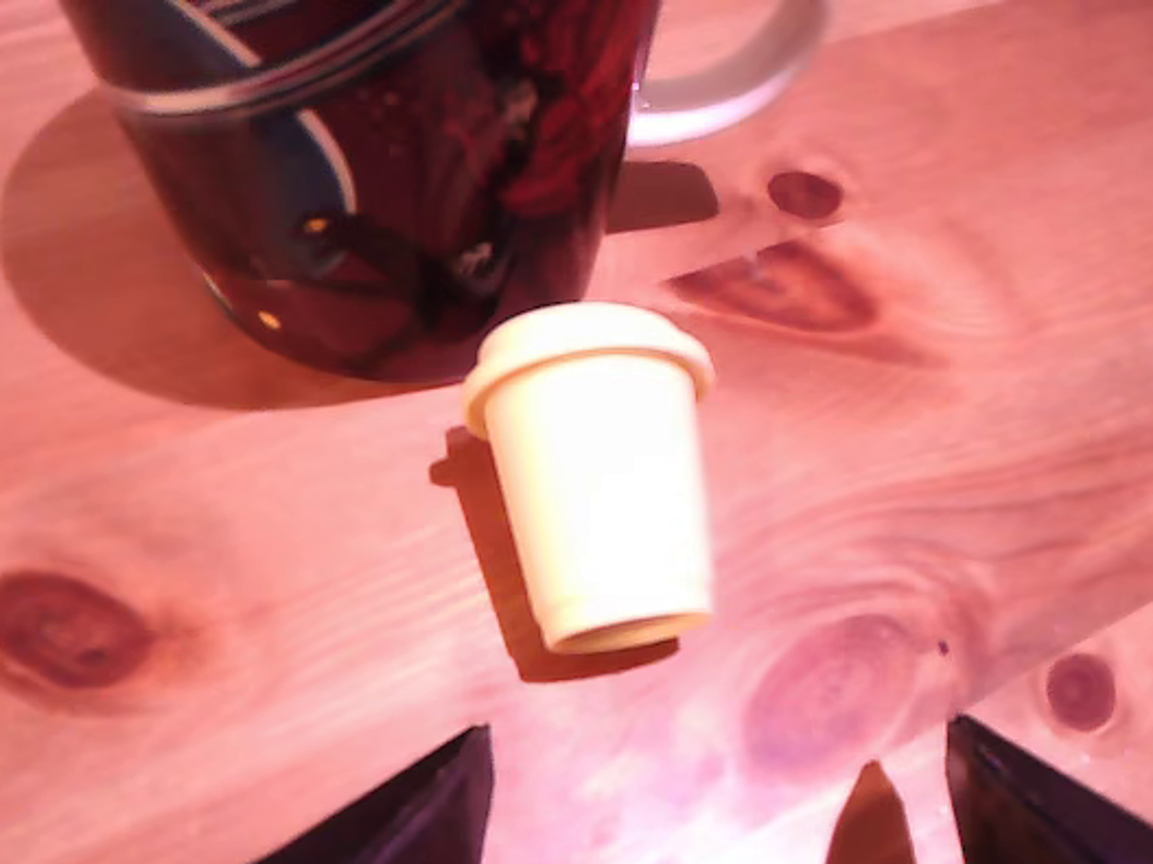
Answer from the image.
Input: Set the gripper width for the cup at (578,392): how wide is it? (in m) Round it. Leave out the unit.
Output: 0.03
